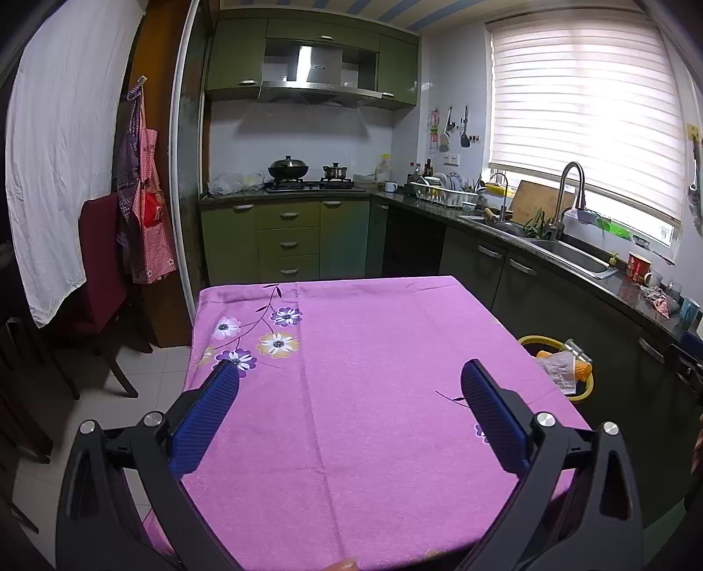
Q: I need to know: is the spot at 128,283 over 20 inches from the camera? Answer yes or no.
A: Yes.
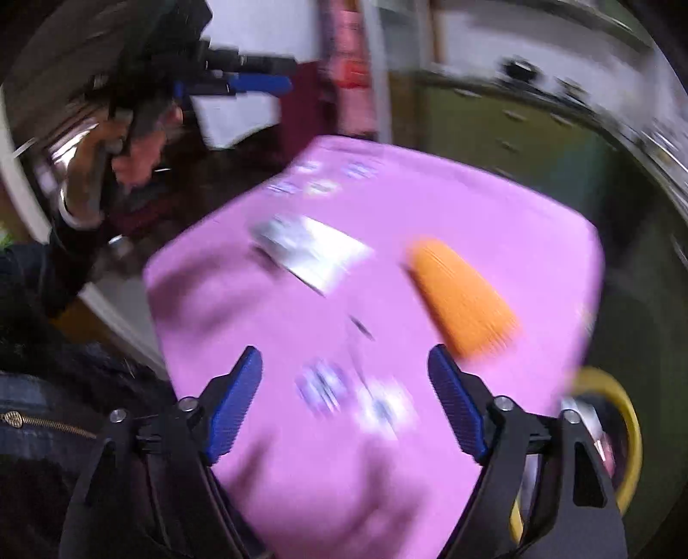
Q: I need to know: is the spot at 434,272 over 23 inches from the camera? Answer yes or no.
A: No.
